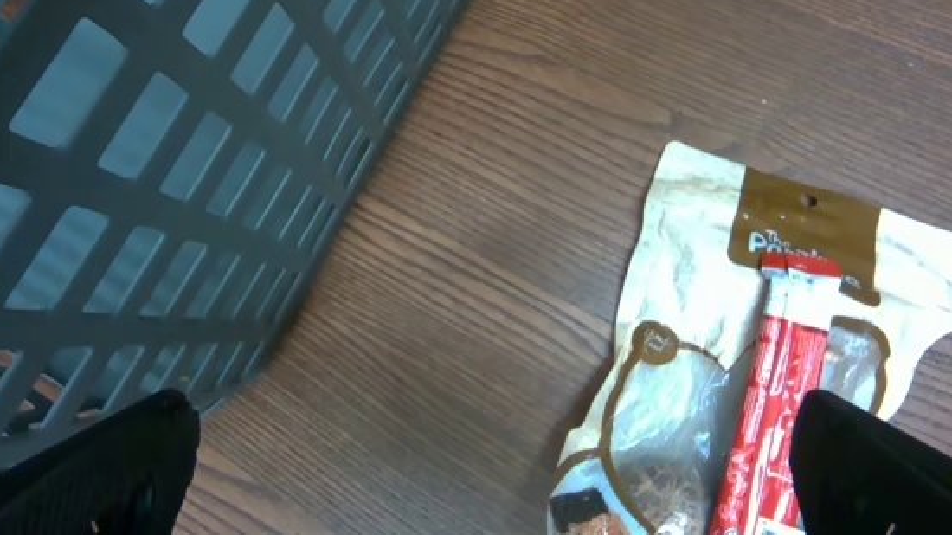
Input: Say the move that gets the fingers lined up with the red stick packet. (Unit: cm) Tell me briefly.
Output: Move 11.4 centimeters to the right and 13.5 centimeters down.
Input: Under 30 centimeters from my fingertips to the snack bag at (731,213)? Yes or no?
Output: Yes.
Input: What's the along-axis gap between the gripper tips and the red stick packet? (Unit: cm) Tell me briefly.
Output: 8.8 centimeters more.
